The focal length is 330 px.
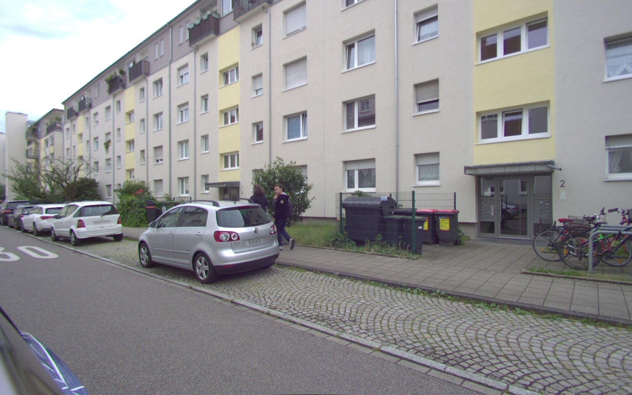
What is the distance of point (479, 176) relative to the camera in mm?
11700

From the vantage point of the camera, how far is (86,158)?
40.3 metres

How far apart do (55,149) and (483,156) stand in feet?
197

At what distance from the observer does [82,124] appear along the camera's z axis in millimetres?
41410

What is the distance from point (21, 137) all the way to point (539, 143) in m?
74.0

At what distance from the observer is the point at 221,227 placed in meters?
6.18

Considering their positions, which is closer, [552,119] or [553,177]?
[552,119]

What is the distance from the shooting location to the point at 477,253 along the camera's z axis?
27.4 ft

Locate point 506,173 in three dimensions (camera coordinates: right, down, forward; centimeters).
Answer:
(663, -75, 1116)

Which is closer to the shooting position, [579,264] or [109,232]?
[579,264]

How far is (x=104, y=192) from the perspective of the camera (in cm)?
3608

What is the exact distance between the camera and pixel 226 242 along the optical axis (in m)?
6.11

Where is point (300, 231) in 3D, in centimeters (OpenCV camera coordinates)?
(-36, 115, 1096)

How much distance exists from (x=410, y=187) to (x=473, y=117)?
3310 millimetres

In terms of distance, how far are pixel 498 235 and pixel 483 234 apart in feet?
1.60

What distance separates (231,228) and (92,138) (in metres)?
41.0

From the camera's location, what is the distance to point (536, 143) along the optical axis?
34.0ft

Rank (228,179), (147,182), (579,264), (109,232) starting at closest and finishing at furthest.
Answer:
1. (579,264)
2. (109,232)
3. (228,179)
4. (147,182)

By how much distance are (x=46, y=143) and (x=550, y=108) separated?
69.0 meters

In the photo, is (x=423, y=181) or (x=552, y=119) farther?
(x=423, y=181)

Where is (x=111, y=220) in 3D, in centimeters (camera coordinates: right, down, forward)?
(-771, 92, 1269)

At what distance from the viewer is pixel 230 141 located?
20.9 metres

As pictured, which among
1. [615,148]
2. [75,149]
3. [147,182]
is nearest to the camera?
[615,148]
